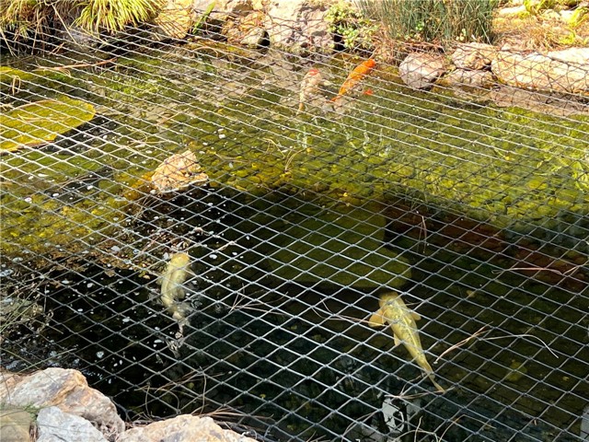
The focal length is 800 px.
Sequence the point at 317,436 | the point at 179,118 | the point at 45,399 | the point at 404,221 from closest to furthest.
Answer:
the point at 45,399 < the point at 317,436 < the point at 404,221 < the point at 179,118

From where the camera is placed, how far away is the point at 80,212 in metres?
4.29

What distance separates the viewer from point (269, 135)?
5.00m

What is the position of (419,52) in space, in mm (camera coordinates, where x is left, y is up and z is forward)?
(-913, 1236, 5824)

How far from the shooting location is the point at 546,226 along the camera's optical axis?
402 centimetres

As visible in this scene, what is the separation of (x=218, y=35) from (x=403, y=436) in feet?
14.8

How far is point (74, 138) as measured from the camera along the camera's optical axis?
506 centimetres

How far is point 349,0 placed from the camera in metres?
6.30

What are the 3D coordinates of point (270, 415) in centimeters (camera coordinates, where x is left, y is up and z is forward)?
(9, -76, 310)

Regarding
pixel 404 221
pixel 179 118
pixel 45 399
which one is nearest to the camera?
pixel 45 399

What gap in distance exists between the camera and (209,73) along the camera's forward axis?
5926 millimetres

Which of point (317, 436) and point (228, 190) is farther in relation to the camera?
point (228, 190)

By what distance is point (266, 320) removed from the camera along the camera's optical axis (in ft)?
11.8

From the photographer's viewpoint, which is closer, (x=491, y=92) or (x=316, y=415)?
(x=316, y=415)

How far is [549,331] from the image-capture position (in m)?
3.49

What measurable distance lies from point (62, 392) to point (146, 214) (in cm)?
181

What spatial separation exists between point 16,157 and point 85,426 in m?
2.73

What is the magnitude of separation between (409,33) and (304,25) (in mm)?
907

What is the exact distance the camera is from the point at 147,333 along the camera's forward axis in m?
3.51

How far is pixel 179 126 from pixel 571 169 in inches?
95.4

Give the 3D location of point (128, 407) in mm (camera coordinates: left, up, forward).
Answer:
(655, -735, 3139)

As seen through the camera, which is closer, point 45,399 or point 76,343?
point 45,399

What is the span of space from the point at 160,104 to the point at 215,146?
2.64 feet
